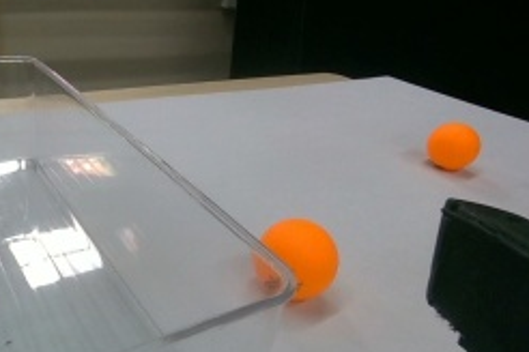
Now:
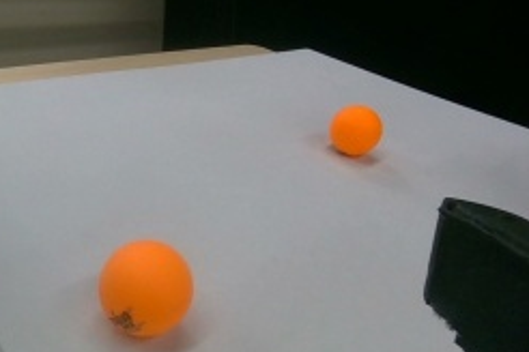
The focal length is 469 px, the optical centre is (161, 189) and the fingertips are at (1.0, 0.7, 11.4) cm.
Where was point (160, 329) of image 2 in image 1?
[310, 294]
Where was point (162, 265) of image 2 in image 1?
[314, 239]
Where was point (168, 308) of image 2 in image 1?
[320, 275]
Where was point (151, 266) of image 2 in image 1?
[306, 239]
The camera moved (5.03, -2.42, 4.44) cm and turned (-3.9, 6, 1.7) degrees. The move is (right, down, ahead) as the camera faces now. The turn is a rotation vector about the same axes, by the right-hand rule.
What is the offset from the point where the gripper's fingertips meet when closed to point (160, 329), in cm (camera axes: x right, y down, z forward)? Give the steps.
Same point in image 1: (310, 294)
Lens distortion: small
Without the rotation = (310, 294) rotated by (3.9, -6, -1.7) degrees = (258, 255)
Shift in x = 258 - 160 = 98 px
Pixels from centre = 258 - 161 = 97 px
Depth = (focal length * move right - pixels from centre * move ahead) / shift = (469 * 5.03 - 97 * 4.44) / 98 = (2359.07 - 430.68) / 98 = 1928.39 / 98 = 19.7 cm
Right of the camera = (x - centre x) * depth / focal length = (160 - 161) * 19.7 / 469 = 0.0 cm
Down from the camera = (y - centre y) * depth / focal length = (329 - 189) * 19.7 / 469 = 5.9 cm
From the fingertips = (right, down, depth) - fingertips = (0.0, 5.9, 19.7) - (1.0, 0.7, 11.4) = (-1.0, 5.2, 8.3) cm
Between the fingers? no
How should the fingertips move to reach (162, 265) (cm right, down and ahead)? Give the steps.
Same point in image 1: (314, 239)
Lens distortion: small
Without the rotation = (314, 239) rotated by (3.9, -6, -1.7) degrees = (262, 202)
Shift in x = 262 - 162 = 100 px
Pixels from centre = 262 - 161 = 101 px
Depth = (focal length * move right - pixels from centre * move ahead) / shift = (469 * 5.03 - 101 * 4.44) / 100 = (2359.07 - 448.44) / 100 = 1910.63 / 100 = 19.1 cm
Right of the camera = (x - centre x) * depth / focal length = (162 - 161) * 19.1 / 469 = 0.0 cm
Down from the camera = (y - centre y) * depth / focal length = (265 - 189) * 19.1 / 469 = 3.1 cm
From the fingertips = (right, down, depth) - fingertips = (0.0, 3.1, 19.1) - (1.0, 0.7, 11.4) = (-1.0, 2.4, 7.7) cm
Between the fingers? no
